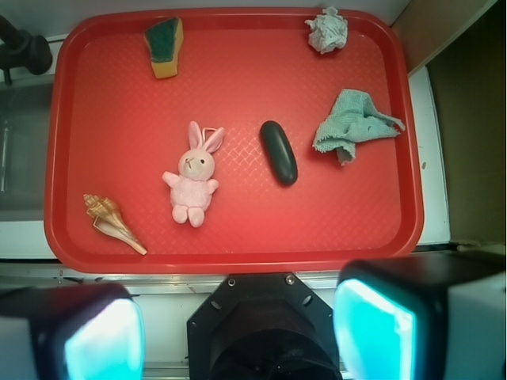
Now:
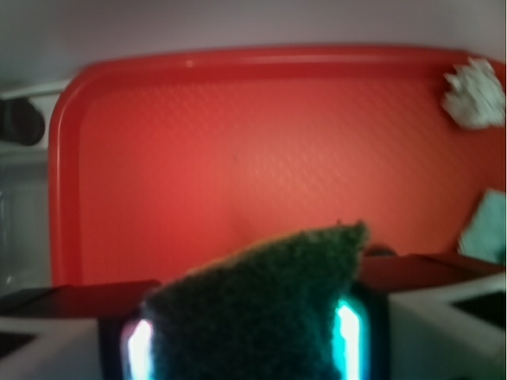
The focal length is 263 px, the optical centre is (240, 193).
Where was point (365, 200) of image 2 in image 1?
[262, 98]
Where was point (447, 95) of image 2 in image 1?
[310, 34]
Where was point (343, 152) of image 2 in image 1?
[247, 70]
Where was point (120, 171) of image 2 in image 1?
[103, 83]
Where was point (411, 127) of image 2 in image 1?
[290, 55]
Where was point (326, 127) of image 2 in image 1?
[237, 55]
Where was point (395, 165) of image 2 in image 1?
[280, 77]
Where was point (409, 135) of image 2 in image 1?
[289, 60]
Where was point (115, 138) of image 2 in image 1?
[101, 63]
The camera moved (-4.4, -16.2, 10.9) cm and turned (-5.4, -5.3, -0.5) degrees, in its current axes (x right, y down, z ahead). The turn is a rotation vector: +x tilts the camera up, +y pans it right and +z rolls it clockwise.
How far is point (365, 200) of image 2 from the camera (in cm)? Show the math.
In image 1: (262, 98)
Lens distortion: small
Corrected for the turn = (262, 98) rotated by (5.4, 5.3, 0.5) degrees = (289, 68)
Disparity in y = 68 − 200 = -132 px
Pixels from centre = 68 − 193 = -125 px
Depth = (focal length × move down − pixels from centre × move ahead) / disparity = (263 × (-16.2) − (-125) × 10.9) / (-132) = (-4260.6 − (-1362.5)) / (-132) = -2898.1 / (-132) = 22.0 cm
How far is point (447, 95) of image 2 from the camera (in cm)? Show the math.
In image 1: (310, 34)
Lens distortion: too large to triangulate
Estimated depth ≈ 20.6 cm
